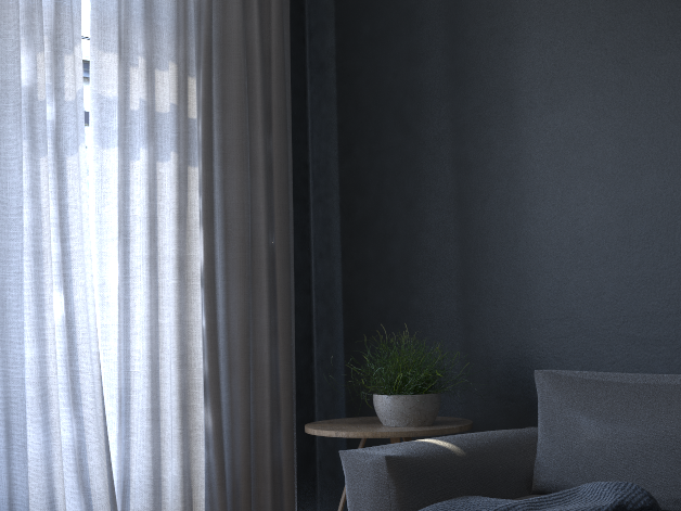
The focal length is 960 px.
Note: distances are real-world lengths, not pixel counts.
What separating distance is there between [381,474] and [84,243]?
1370 mm

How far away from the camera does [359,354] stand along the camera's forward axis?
4083 mm

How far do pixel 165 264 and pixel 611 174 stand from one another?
1623mm

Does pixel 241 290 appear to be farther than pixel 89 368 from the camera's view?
Yes

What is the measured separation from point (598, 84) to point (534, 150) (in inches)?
13.1

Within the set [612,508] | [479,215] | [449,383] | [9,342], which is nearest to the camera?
[612,508]

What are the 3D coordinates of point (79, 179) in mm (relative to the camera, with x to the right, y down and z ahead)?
(-913, -266, 3364)

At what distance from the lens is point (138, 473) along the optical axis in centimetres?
347

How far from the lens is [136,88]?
11.6ft

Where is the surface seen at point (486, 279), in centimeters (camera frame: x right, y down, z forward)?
(54, 9, 359)

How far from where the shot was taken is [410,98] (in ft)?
12.8

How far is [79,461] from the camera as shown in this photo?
3.24 metres

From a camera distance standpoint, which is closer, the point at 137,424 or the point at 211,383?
the point at 137,424

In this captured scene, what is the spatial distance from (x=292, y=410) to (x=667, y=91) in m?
1.90

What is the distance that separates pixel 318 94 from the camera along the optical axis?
4340mm

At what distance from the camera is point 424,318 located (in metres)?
3.82

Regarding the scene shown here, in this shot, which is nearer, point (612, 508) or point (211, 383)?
point (612, 508)

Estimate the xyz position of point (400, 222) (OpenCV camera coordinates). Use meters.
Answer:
(0.25, -0.13, 3.93)

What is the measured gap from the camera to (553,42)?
3.40 metres

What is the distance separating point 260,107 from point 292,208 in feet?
1.49

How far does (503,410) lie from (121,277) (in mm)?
1461

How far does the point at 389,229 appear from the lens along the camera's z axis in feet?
13.0

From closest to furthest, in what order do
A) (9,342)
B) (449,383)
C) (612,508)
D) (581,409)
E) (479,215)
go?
(612,508) → (581,409) → (9,342) → (449,383) → (479,215)
